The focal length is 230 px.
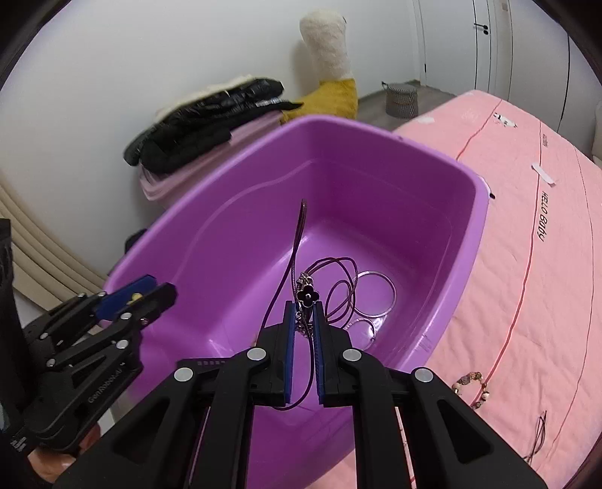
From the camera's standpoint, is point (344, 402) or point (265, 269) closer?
point (344, 402)

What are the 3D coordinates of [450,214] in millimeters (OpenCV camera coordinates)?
(163, -47, 214)

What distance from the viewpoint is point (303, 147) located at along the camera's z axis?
0.288 metres

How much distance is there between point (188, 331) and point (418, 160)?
359 mm

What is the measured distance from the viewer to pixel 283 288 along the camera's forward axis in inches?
13.69

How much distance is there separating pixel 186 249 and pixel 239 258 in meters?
0.084

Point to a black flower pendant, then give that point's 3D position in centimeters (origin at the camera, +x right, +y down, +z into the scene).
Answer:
(309, 297), at (0.3, 2.1, 11.8)

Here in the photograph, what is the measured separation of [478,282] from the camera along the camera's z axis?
28.6cm

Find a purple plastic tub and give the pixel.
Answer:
[376,150]

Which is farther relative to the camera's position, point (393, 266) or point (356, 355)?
point (393, 266)

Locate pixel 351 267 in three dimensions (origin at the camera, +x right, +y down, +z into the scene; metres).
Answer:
(0.075, 0.016, 0.347)

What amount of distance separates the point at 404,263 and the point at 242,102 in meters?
0.913

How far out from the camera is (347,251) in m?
0.362

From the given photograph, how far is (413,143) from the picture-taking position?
0.207 meters

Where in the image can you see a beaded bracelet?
(470, 388)

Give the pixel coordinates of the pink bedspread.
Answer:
(527, 263)

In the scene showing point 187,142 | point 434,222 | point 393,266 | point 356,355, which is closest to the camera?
point 356,355

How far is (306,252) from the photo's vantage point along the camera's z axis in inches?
14.73

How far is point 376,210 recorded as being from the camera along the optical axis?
1.013 ft

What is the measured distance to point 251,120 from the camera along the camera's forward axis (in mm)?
812

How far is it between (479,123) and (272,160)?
771 mm
